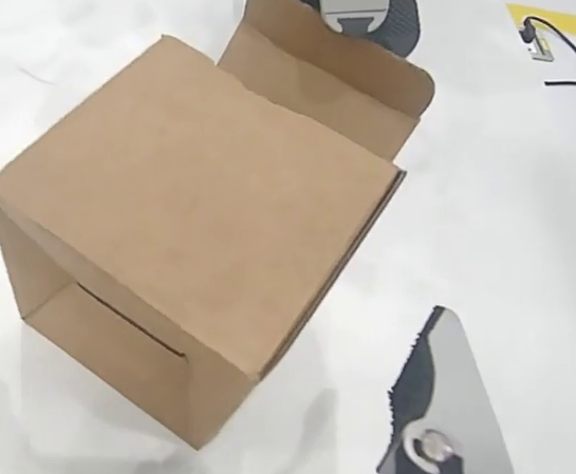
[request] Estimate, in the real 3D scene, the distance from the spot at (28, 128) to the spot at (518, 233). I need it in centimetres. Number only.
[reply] 24.4
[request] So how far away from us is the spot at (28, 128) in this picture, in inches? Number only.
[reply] 8.8
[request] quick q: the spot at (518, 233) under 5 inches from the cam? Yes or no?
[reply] No
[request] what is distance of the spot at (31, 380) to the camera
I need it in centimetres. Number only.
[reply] 16.1
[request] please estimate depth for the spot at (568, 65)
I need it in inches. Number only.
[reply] 61.4
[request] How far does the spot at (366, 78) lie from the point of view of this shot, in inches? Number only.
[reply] 8.0
